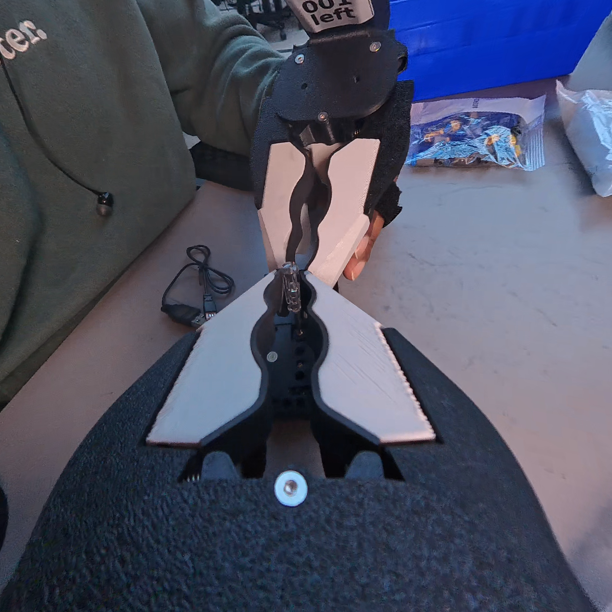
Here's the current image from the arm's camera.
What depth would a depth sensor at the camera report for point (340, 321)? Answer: Around 10.0 centimeters
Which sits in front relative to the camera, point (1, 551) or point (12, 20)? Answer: Point (1, 551)
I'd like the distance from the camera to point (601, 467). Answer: Around 15.0 centimeters
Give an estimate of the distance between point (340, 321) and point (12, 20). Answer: Around 31.4 centimeters
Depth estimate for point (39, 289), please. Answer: Around 22.4 centimeters
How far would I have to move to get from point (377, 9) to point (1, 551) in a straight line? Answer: Around 37.6 centimeters
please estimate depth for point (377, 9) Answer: Around 15.3 centimeters
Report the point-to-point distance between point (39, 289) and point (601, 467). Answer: Around 38.2 centimeters
